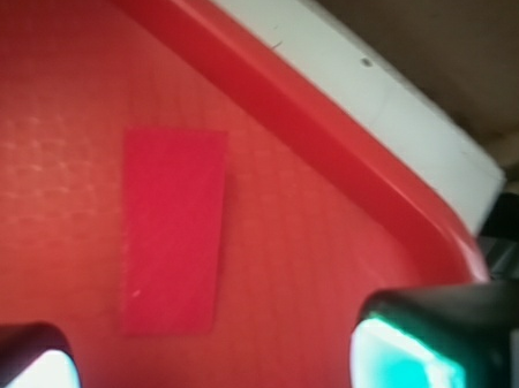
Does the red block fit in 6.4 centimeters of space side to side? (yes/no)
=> Yes
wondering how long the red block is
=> I'd guess 6.6 centimeters.
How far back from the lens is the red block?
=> 12.3 centimeters.
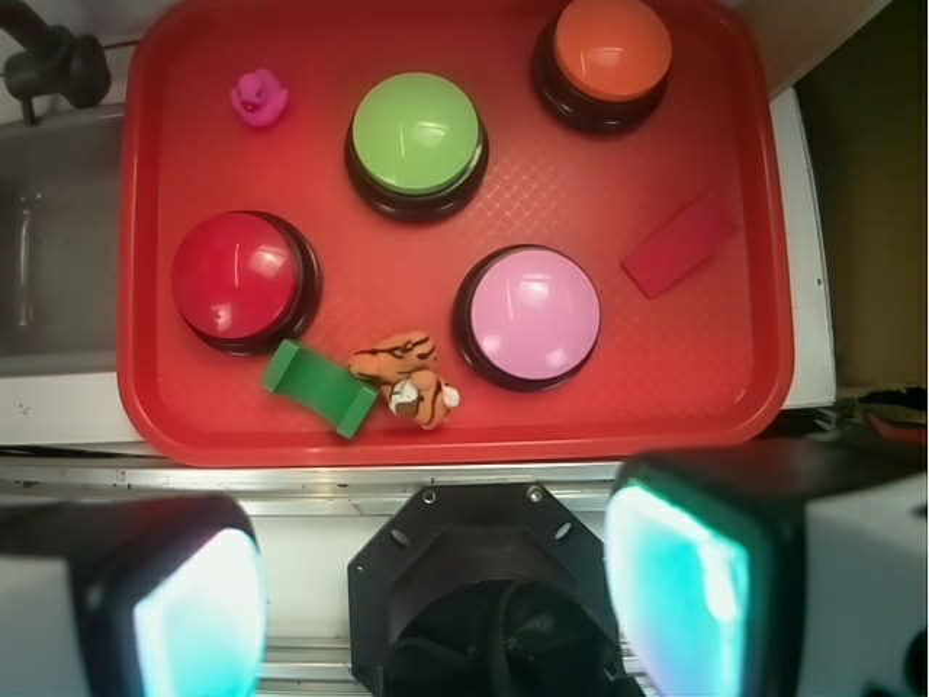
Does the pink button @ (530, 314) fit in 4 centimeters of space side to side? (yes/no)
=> No
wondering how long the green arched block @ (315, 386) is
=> I'd guess 5.9 centimeters.
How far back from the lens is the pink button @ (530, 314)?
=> 26.3 centimeters.
